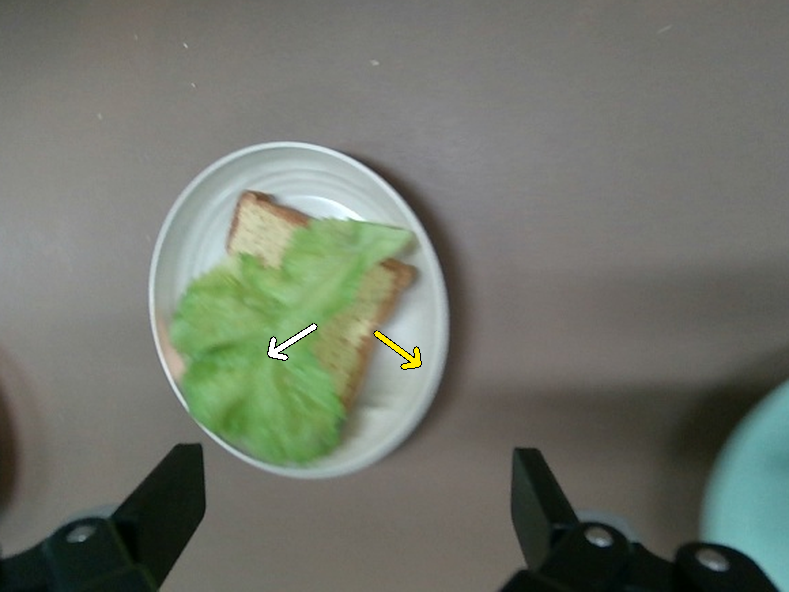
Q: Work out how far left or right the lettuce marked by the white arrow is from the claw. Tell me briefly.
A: Something like 63 mm to the left.
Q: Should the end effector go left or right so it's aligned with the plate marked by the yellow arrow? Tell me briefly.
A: Right for the plate marked by the yellow arrow.
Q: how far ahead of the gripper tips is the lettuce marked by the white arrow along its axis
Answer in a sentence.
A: The lettuce marked by the white arrow is 144 mm ahead.
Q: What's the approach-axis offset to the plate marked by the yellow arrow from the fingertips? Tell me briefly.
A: Estimated 142 mm.
